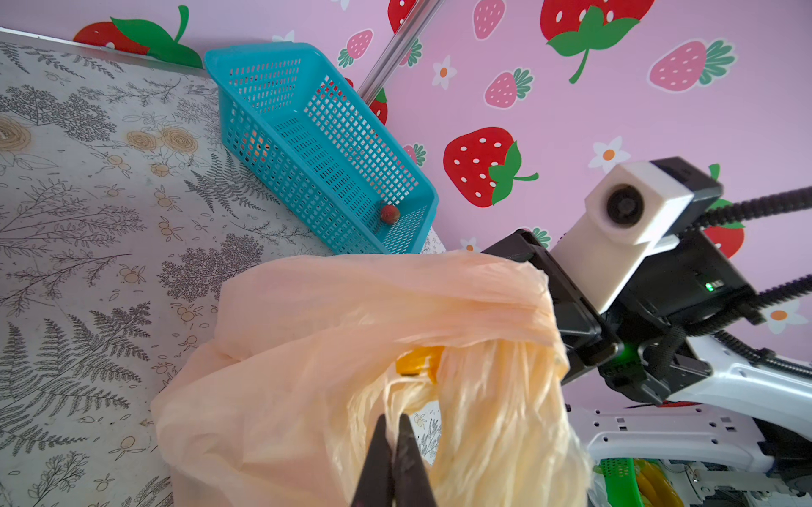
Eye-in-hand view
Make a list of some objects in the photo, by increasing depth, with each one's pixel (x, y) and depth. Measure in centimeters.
1. blue plastic basket: [287, 113], 53.3 cm
2. green plastic basket: [622, 490], 63.2 cm

